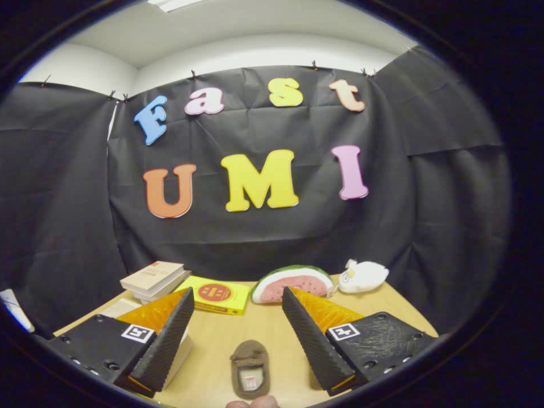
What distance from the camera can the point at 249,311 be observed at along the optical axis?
1.753 feet

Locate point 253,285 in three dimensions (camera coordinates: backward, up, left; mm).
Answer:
(-688, -391, 65)

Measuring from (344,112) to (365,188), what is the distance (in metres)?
0.502

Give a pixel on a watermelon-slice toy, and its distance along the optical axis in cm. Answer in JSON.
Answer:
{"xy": [293, 281], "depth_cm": 57.5}

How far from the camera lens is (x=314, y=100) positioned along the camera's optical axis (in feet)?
2.813

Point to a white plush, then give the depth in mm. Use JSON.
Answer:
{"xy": [363, 276], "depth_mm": 562}

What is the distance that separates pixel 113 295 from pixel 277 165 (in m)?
1.327

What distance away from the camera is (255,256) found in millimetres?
869

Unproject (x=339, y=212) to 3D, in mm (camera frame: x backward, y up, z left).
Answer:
(-864, -48, -339)

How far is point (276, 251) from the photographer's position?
0.870 metres

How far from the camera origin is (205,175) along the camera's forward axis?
87.3 cm

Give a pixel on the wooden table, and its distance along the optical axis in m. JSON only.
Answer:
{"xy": [226, 340], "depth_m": 0.359}

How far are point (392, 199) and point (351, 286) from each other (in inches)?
24.14

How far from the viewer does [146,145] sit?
86.9cm

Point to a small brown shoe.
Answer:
(251, 368)

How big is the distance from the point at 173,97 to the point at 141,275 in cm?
119.8

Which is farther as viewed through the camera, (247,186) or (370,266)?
(247,186)

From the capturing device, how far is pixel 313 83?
85.7cm

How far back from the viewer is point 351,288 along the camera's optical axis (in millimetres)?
568

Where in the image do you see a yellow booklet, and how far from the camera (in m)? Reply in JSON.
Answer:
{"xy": [216, 294], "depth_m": 0.561}

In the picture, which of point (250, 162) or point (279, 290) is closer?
point (279, 290)
